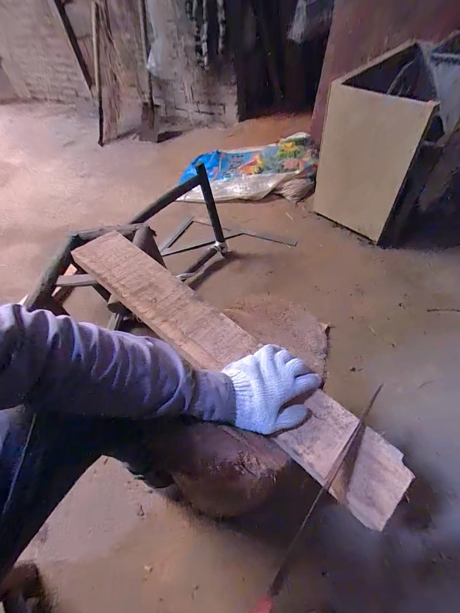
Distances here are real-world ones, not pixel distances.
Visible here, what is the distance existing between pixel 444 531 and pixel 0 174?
3.104 m

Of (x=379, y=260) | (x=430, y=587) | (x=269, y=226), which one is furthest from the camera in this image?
(x=269, y=226)

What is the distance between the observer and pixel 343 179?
120.4cm

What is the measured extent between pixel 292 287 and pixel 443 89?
77.4 cm

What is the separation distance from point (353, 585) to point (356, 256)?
1.008 metres

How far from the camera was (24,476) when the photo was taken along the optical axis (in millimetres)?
324

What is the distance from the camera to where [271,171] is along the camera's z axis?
55.84 inches

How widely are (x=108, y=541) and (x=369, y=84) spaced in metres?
1.619

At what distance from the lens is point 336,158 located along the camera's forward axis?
1176 millimetres

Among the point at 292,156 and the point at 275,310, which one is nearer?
the point at 275,310

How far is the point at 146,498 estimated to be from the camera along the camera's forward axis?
0.657 meters

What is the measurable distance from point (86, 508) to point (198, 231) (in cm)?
110.3

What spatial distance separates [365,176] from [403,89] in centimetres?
29.9

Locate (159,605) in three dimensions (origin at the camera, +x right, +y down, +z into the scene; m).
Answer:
(-0.142, 0.604, 0.534)

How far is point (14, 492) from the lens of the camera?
31.8 centimetres

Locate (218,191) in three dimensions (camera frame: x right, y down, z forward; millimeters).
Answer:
(-62, -614, 1413)

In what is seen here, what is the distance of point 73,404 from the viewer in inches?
11.07

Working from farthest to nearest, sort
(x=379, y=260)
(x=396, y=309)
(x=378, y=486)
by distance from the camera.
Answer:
(x=379, y=260) → (x=396, y=309) → (x=378, y=486)

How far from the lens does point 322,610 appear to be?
0.495m

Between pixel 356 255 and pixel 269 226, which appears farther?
pixel 269 226

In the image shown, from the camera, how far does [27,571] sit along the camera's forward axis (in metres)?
0.577

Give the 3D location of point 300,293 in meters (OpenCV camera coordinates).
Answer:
(0.278, -0.050, 1.037)

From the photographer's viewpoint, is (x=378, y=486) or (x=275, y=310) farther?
(x=275, y=310)
